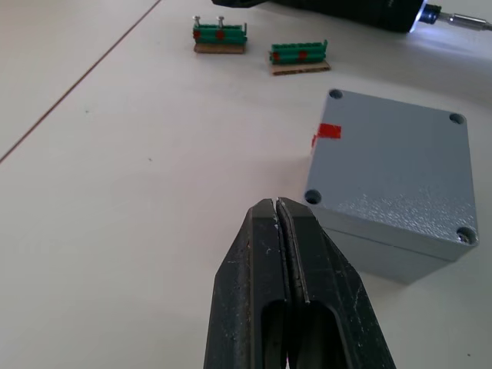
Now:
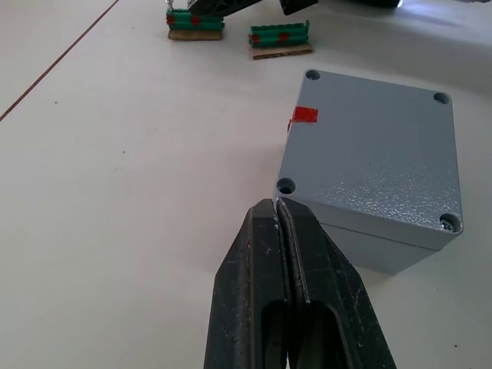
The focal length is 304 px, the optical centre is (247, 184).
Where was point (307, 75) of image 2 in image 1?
[330, 94]
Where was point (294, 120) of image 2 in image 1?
[319, 136]
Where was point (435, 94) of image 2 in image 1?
[451, 115]
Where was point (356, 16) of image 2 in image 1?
[371, 37]
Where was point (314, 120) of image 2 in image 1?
[338, 136]
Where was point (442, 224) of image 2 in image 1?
[459, 237]
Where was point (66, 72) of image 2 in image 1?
[96, 81]
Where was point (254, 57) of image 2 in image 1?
[274, 73]
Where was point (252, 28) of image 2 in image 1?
[273, 45]
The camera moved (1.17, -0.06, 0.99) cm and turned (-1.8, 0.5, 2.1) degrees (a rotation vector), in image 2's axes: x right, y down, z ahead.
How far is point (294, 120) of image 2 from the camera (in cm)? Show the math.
Match in image 1: (319, 136)
Lens distortion: small
With the camera's turn undone = (319, 136) rotated by (1.8, -0.5, -2.1) degrees = (315, 124)
Shift in x = 315 - 294 = 21 px
Pixels from centre = 315 - 247 = 68 px
Depth = (focal length * move right - pixels from centre * move ahead) / shift = (304 * 1.17 - 68 * 0.99) / 21 = (355.68 - 67.32) / 21 = 288.36 / 21 = 13.7 cm
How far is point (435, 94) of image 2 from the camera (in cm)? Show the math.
Match in image 1: (451, 115)
Lens distortion: small
With the camera's turn undone = (451, 115) rotated by (1.8, -0.5, -2.1) degrees = (446, 98)
Shift in x = 446 - 435 = 11 px
Pixels from centre = 446 - 247 = 199 px
Depth = (focal length * move right - pixels from centre * move ahead) / shift = (304 * 1.17 - 199 * 0.99) / 11 = (355.68 - 197.01) / 11 = 158.67 / 11 = 14.4 cm
